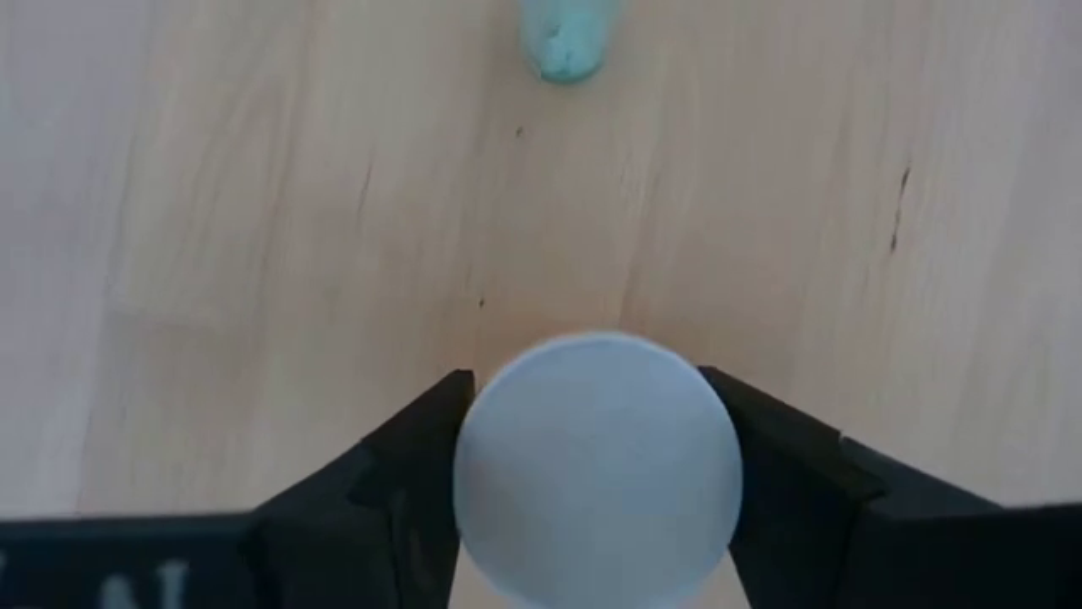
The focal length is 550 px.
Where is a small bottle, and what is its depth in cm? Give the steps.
Position in the image: (565, 26)
Edge pixels: (521, 41), (607, 41)
Span in pixels = 607 - 521 = 86 px
True span ≈ 2.3 cm
Distance from the camera = focal length · true span / span in pixels = 550 · 2.3 / 86 = 14.7 cm
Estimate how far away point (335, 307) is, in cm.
14.9
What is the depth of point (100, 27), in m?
0.150
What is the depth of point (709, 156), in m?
0.143
